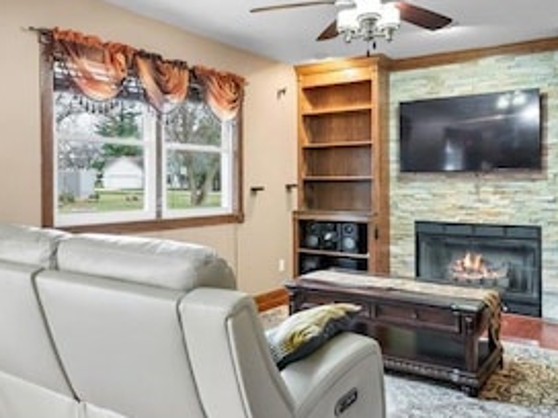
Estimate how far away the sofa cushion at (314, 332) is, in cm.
186.5
